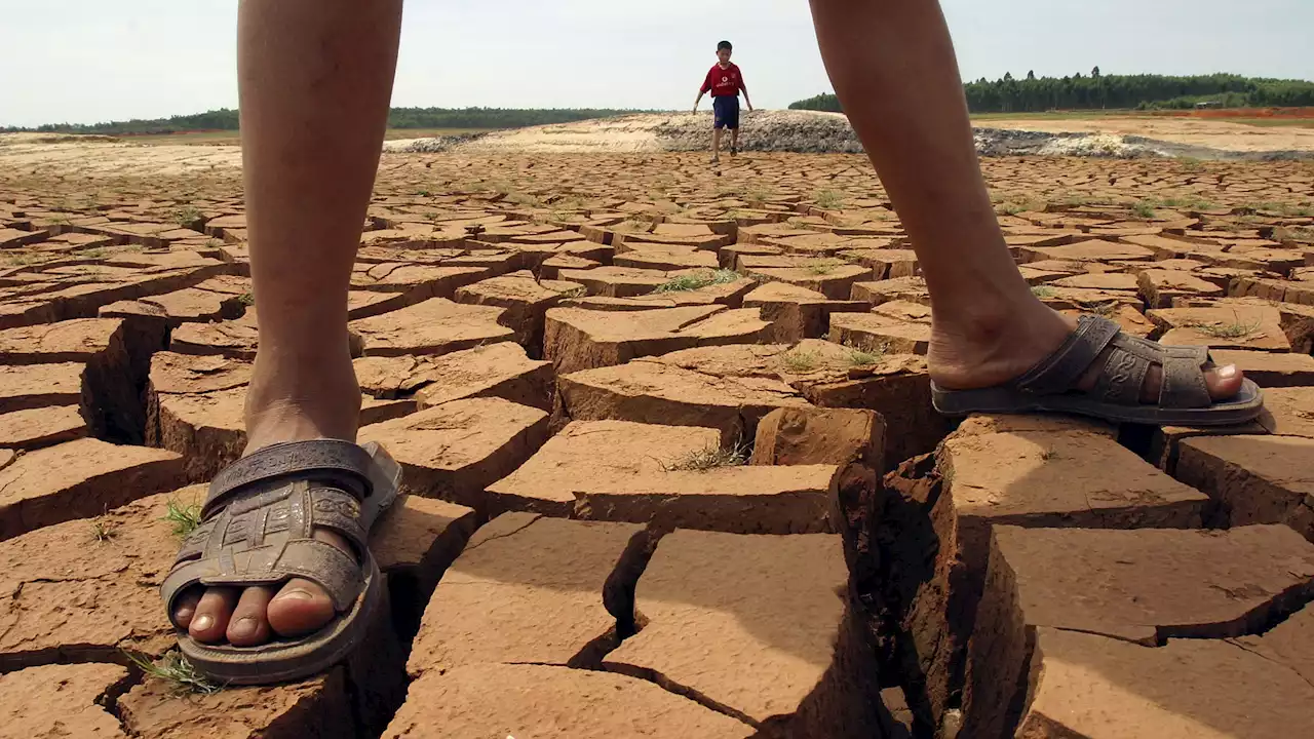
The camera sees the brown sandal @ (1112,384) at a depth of 89.9 centimetres.
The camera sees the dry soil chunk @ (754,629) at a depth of 67.9 centimetres.
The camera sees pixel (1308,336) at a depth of 123.8 centimetres.
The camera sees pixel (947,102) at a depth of 85.6 centimetres.
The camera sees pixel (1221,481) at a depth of 83.7 centimetres.
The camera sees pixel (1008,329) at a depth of 90.3 centimetres.
